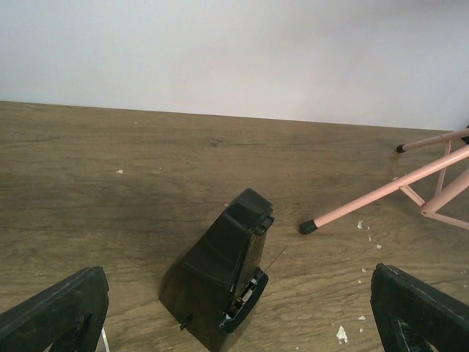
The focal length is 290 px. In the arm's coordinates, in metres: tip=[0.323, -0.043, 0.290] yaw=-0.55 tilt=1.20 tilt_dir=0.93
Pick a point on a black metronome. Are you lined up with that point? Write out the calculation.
Black metronome: at (214, 285)
Where the gripper would land, going straight down: below the image
Error right in the image ≈ 0.013 m
Error up in the image ≈ 0.068 m
Image right, in the arm's axes = (cos(yaw), sin(yaw)) = (cos(-0.55), sin(-0.55)) = (0.853, -0.523)
Image up, in the arm's axes = (-sin(yaw), cos(yaw)) = (0.523, 0.853)
Move = error right · image right + error up · image up = 0.013 · (0.853, -0.523) + 0.068 · (0.523, 0.853) = (0.047, 0.051) m
Goal = tip + move = (0.323, -0.043) + (0.047, 0.051) = (0.370, 0.008) m
Length of the move = √(0.047² + 0.051²) = 0.069 m
Lined up (within 0.02 m)? 0.069 ≥ 0.02, so no
